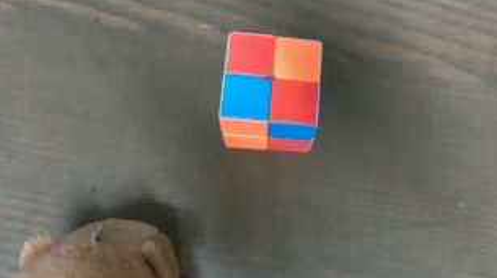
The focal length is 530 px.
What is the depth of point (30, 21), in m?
0.318
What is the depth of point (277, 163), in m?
0.312
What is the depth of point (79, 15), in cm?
32.4
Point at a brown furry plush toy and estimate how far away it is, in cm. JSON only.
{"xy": [105, 270], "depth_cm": 21.5}
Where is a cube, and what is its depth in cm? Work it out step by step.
Location: (271, 72)
Edges: (221, 88), (319, 98)
Size in pixels = √((319 − 221)² + (98 − 88)²) = 99 px
Physical size ≈ 5.0 cm
Distance from the camera = focal length × physical size / size in pixels = 530 × 5.0 / 99 = 26.8 cm
